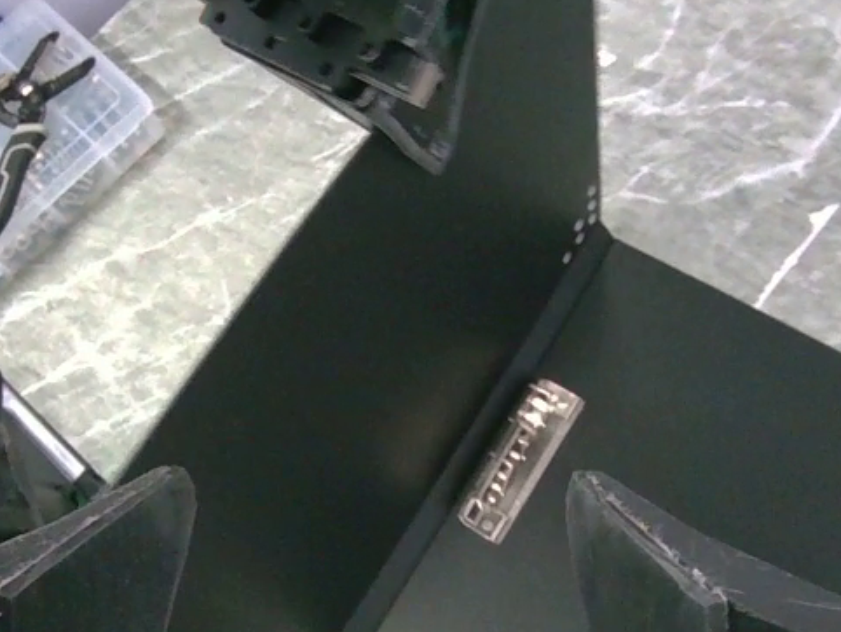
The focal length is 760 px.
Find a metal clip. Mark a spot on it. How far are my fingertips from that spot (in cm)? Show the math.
Where the fingertips would meet: pixel (378, 486), depth ≈ 14.9 cm
Metal clip: pixel (545, 412), depth ≈ 45.1 cm
Ahead = object depth − fingertip depth = 45.1 − 14.9 = 30.2 cm
Right of the fingertips ≈ 8.7 cm
Down from the fingertips ≈ -0.6 cm
Distance = √(ahead² + right² + down²) = √(30.2² + 8.7² + (-0.6)²) = 31.4 cm
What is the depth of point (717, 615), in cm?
8.1
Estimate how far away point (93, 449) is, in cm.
48.9
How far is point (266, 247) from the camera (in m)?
0.511
